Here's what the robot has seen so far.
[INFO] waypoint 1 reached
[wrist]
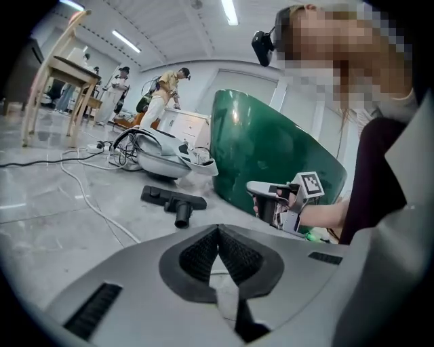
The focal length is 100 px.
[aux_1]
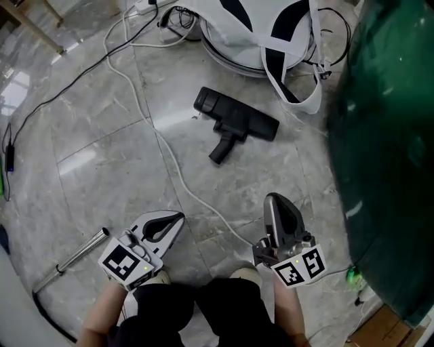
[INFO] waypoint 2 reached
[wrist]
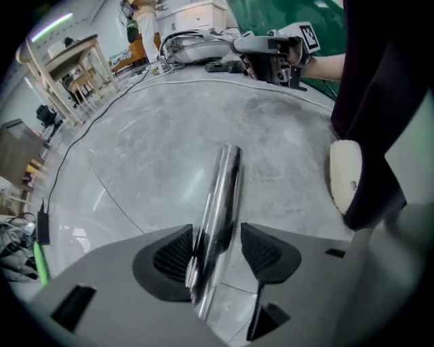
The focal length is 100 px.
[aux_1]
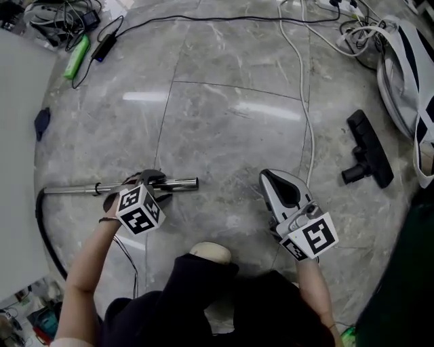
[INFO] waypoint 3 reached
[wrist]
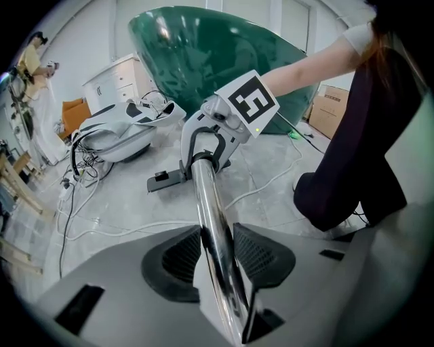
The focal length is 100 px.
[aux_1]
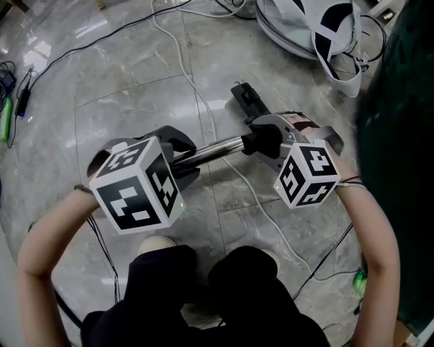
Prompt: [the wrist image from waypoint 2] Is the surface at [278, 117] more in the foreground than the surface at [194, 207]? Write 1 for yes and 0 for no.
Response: 0

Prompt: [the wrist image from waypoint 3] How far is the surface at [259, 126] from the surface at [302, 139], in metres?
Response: 0.87 m

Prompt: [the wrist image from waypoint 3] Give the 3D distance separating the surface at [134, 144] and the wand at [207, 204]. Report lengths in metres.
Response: 0.37 m

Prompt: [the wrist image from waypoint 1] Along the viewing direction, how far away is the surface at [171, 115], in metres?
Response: 1.71 m

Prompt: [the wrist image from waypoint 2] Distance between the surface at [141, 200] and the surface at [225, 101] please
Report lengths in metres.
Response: 0.27 m

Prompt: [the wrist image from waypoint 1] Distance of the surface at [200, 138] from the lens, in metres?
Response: 1.68 m

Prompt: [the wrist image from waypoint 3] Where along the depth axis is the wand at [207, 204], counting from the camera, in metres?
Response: 0.12 m

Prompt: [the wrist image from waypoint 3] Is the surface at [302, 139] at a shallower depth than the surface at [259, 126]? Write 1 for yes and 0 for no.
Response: 0

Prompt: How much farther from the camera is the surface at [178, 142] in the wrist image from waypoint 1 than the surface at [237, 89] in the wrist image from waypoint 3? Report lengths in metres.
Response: 0.54 m

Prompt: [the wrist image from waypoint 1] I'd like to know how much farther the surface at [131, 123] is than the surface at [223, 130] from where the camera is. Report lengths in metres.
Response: 1.22 m

